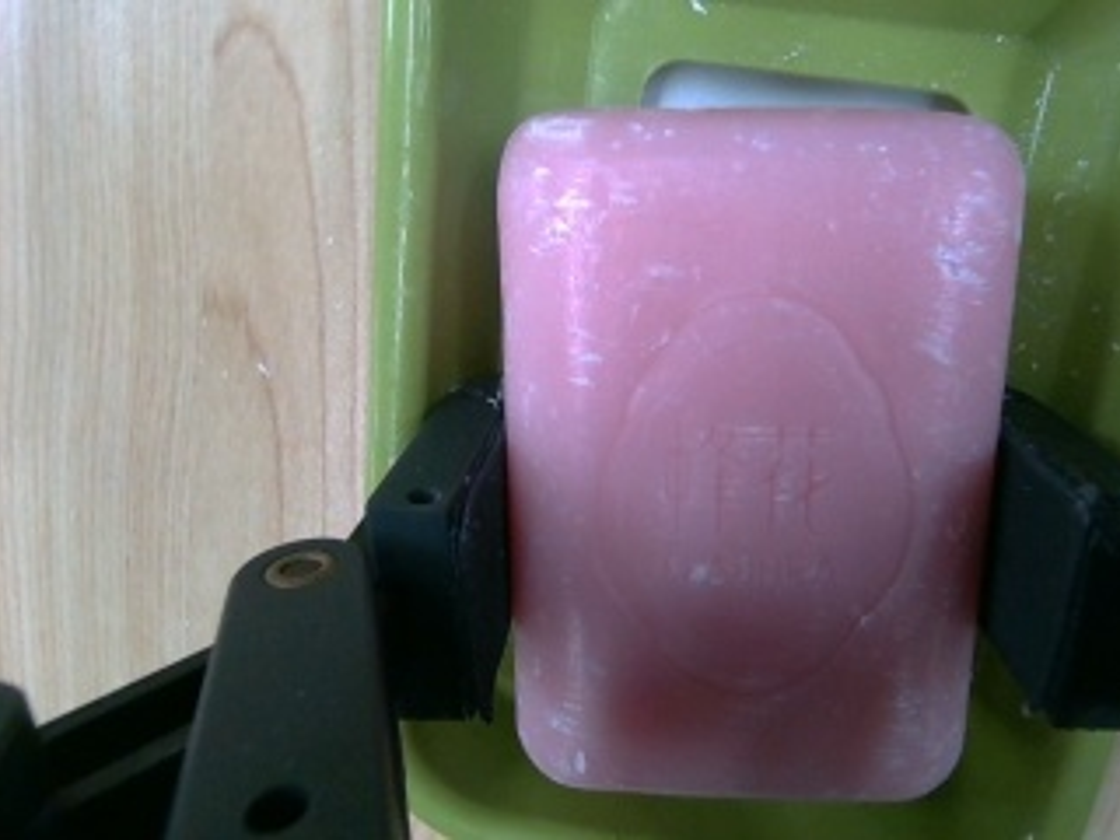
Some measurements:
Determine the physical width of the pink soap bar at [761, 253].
4.7 centimeters

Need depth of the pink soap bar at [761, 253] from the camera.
6.9 centimeters

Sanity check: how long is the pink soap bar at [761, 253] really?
6.8 centimeters

